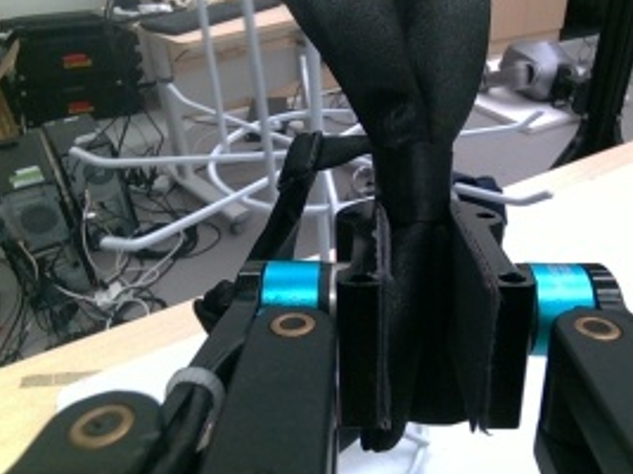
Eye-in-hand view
**Question:** Distance from camera to pixel (x=20, y=93): does it exceed 440 cm? Answer yes or no.
**Answer:** no

**Question:** Looking at this photo, is pixel (x=91, y=29) farther from the camera than pixel (x=361, y=463)? Answer yes or no.
**Answer:** yes

**Question:** Camera distance of pixel (x=525, y=95)?
**Answer:** 245 cm or so.

**Question:** hey which is further back, pixel (x=560, y=65) or pixel (x=513, y=207)
**Answer:** Pixel (x=560, y=65) is further away.

**Question:** At what distance from the camera does pixel (x=197, y=240) appear?
**Answer:** About 171 cm from the camera.

